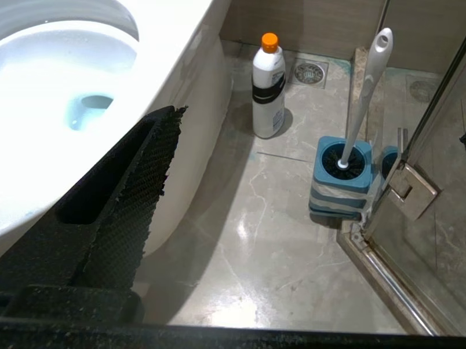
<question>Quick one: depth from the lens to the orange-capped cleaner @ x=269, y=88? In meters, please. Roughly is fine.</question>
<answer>Around 0.76 meters.</answer>
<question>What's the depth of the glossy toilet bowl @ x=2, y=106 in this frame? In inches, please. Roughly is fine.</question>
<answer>The depth is 22 inches.</answer>
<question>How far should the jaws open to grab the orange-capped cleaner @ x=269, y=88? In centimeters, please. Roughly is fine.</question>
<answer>Best guess: 7 centimeters.</answer>
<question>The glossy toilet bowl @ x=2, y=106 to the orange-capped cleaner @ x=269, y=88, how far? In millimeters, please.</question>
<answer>My estimate is 447 millimeters.</answer>
